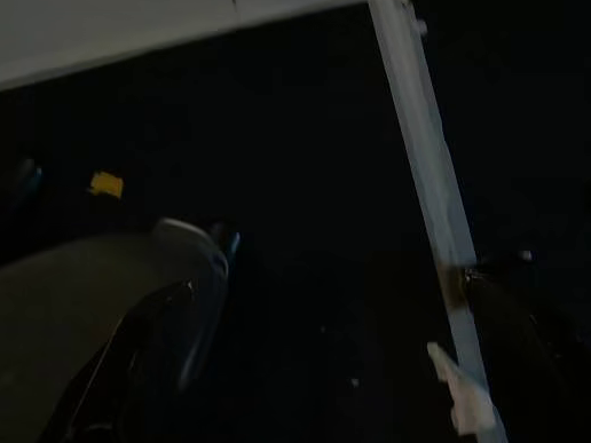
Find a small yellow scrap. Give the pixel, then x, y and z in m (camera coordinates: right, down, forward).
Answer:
(105, 184), at (-0.138, -0.027, 0.336)

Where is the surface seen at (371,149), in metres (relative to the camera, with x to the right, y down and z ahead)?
(0.052, -0.050, 0.322)

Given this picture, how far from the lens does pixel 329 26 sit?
12.84 inches

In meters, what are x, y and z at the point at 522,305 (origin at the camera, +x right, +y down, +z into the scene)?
(0.041, 0.015, 0.084)

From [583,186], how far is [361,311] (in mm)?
168

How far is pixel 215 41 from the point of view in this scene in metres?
0.33

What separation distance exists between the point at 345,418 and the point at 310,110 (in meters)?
0.21

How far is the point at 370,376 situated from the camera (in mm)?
311

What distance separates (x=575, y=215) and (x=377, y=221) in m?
0.13

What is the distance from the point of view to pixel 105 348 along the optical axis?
0.08 metres

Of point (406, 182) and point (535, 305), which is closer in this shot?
point (535, 305)

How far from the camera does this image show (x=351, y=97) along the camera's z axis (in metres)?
0.33

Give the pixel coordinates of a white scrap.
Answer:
(464, 397)

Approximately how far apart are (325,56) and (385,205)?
11.2 centimetres

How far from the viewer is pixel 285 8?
33.6 cm

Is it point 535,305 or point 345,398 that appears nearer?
point 535,305

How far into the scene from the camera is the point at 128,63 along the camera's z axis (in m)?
0.34

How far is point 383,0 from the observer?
32.2cm
